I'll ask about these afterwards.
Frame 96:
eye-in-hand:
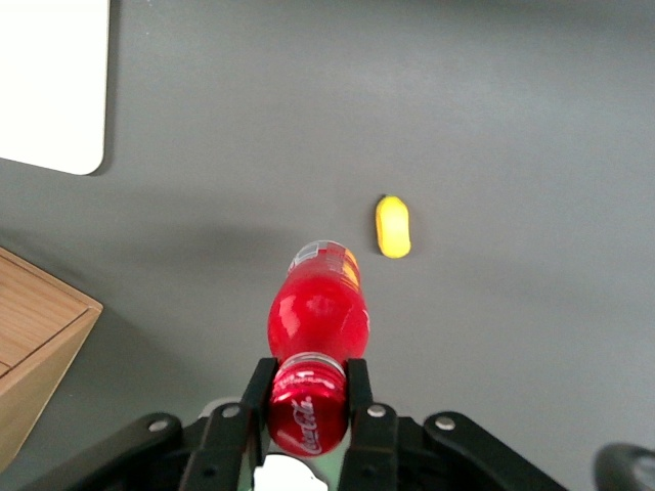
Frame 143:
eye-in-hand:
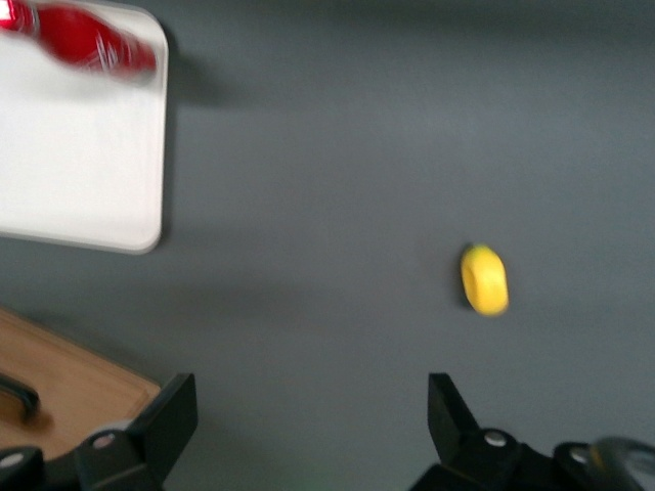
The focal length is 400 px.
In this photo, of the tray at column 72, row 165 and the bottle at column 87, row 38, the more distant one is the tray.
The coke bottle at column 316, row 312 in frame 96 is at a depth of 0.173 meters.
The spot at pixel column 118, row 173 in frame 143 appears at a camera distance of 0.462 meters.
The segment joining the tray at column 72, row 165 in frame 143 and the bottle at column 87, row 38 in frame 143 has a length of 0.182 meters.
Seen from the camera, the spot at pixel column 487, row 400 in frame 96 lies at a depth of 0.678 meters.
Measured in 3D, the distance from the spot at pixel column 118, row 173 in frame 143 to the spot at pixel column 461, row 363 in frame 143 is 0.503 meters.
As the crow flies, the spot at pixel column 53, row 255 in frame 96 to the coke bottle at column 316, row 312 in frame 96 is 0.569 meters.
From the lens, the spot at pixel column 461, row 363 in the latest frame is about 0.543 meters away.
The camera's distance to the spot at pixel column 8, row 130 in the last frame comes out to 0.447 meters.
